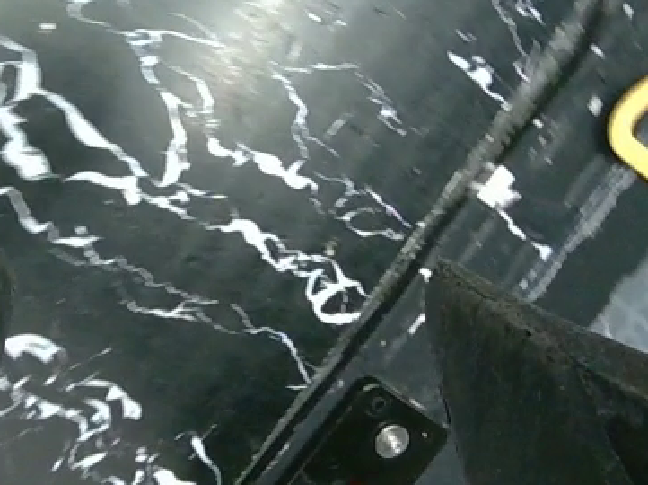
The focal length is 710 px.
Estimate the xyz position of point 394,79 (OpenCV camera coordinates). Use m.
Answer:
(0.033, -0.079, 0.344)

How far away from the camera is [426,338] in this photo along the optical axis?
0.406 m

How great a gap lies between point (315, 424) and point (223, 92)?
18.7 centimetres

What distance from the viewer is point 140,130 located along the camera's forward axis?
0.304 m

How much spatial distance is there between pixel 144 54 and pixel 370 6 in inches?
4.28

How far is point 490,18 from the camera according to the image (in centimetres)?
35.4

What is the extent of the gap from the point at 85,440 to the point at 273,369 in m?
0.101

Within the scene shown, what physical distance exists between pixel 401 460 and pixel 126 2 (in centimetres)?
29.0

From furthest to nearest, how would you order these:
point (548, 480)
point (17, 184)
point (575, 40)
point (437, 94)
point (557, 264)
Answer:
point (557, 264), point (575, 40), point (437, 94), point (17, 184), point (548, 480)

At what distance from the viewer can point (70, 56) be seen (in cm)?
28.2

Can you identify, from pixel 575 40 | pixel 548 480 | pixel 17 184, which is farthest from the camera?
pixel 575 40

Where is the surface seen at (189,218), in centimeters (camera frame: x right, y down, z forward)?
(-6.3, -1.1, 32.6)

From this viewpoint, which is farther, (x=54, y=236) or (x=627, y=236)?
(x=627, y=236)

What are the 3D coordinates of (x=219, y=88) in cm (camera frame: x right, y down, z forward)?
(-4.7, -6.9, 31.2)

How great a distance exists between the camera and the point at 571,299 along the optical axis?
0.431 metres

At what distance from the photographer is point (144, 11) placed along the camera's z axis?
288 mm

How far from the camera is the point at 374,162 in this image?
1.162 feet

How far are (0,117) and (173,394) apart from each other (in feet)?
0.522

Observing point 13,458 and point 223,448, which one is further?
point 223,448

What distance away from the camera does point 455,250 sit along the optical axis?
39.4 cm

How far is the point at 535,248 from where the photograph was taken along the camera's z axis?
1.352 ft

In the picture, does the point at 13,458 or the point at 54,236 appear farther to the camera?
the point at 13,458

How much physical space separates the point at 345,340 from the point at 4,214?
0.186 meters
